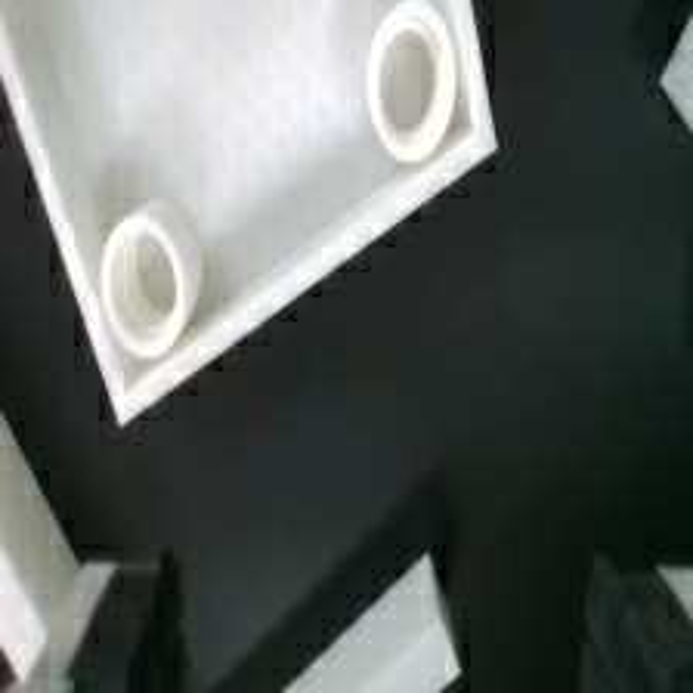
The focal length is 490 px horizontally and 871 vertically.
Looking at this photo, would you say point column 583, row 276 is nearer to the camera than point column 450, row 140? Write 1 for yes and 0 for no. 0
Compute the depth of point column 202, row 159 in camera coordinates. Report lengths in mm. From where the picture was taken, point column 202, row 159 is about 210 mm away.
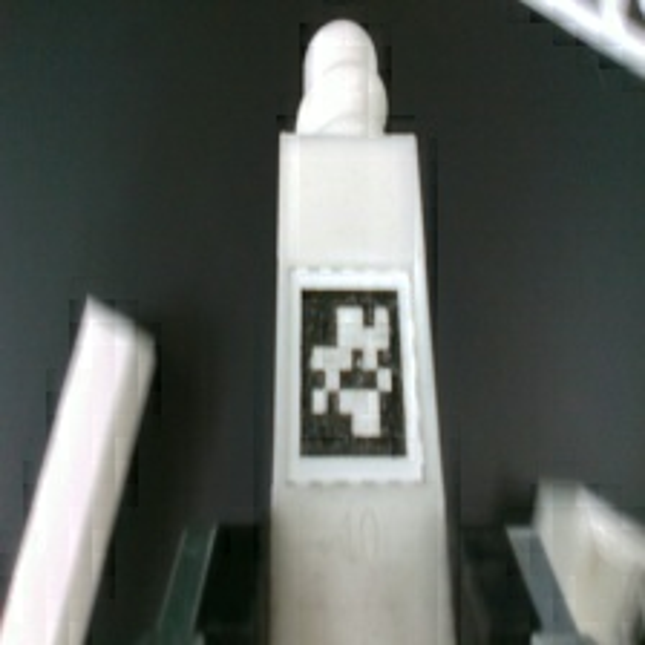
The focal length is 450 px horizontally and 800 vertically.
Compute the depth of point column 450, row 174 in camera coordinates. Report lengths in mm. From where the picture was taken, point column 450, row 174 is about 238 mm away.
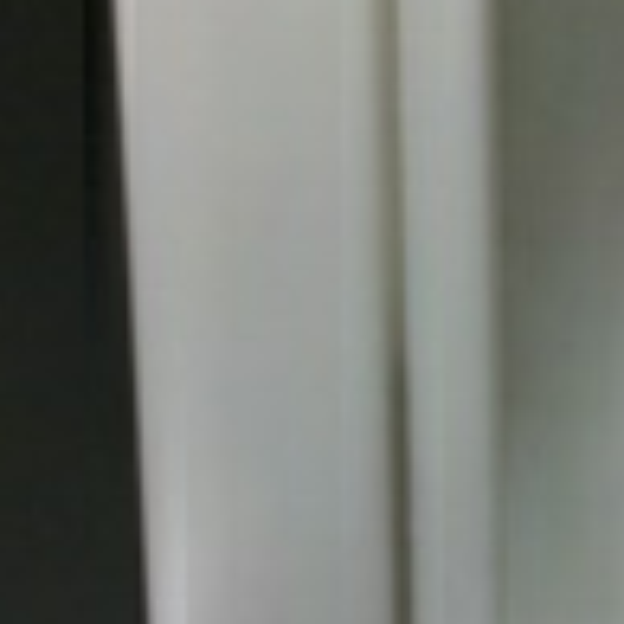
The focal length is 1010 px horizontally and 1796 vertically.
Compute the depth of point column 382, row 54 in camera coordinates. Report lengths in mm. From where the picture was taken, point column 382, row 54 is about 75 mm away.
